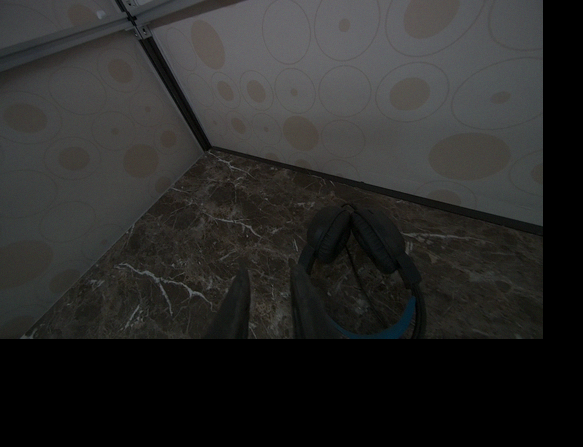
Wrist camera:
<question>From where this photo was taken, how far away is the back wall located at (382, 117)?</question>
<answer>0.381 m.</answer>
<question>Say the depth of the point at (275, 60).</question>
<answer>0.418 m.</answer>
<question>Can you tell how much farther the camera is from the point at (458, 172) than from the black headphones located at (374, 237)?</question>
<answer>0.075 m.</answer>
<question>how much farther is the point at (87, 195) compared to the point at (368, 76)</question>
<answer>0.178 m.</answer>
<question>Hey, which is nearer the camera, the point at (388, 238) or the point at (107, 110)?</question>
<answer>The point at (388, 238).</answer>
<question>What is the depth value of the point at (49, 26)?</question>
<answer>0.414 m.</answer>
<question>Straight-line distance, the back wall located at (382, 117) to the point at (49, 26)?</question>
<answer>0.733 m.</answer>
